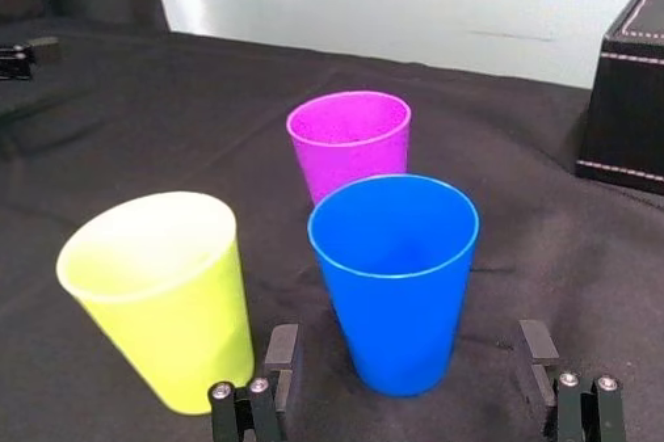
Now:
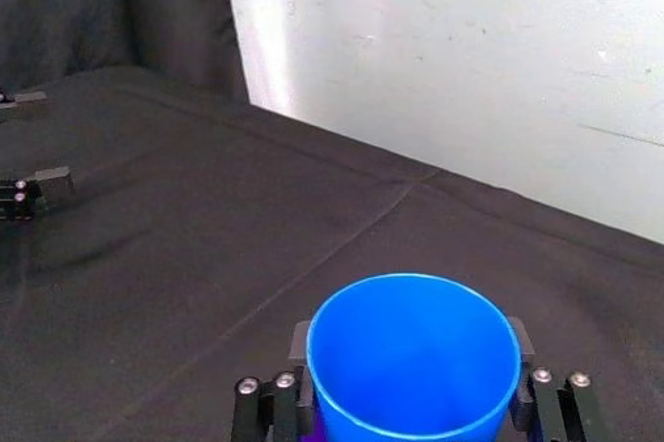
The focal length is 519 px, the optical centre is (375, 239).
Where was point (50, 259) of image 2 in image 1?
[34, 143]
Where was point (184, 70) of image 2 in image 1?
[109, 22]
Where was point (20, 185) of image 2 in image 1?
[18, 48]
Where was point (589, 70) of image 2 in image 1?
out of view
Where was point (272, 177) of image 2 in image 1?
[218, 75]
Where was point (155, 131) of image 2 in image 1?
[100, 58]
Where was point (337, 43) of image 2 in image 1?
out of view
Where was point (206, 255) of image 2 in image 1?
[175, 125]
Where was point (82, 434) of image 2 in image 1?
hidden
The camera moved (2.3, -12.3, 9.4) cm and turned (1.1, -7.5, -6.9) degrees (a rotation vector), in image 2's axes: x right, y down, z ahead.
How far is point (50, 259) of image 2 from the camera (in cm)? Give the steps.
Match in image 1: (34, 143)
Lens distortion: small
Without the rotation = (34, 143) rotated by (-1.1, 7.5, 6.9) degrees = (137, 126)
Shift in y = 126 - 259 = -133 px
Pixels from centre = 126 - 239 = -113 px
Depth = (focal length * move down - pixels from centre * move ahead) / shift = (519 * (-12.3) - (-113) * 9.4) / (-133) = (-6383.7 - (-1062.2)) / (-133) = -5321.5 / (-133) = 40.0 cm
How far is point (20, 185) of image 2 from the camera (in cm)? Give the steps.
Match in image 1: (18, 48)
Lens distortion: small
Without the rotation = (18, 48) rotated by (-1.1, 7.5, 6.9) degrees = (134, 38)
Shift in y = 38 - 185 = -147 px
Pixels from centre = 38 - 239 = -201 px
Depth = (focal length * move down - pixels from centre * move ahead) / shift = (519 * (-12.3) - (-201) * 9.4) / (-147) = (-6383.7 - (-1889.4)) / (-147) = -4494.3 / (-147) = 30.6 cm
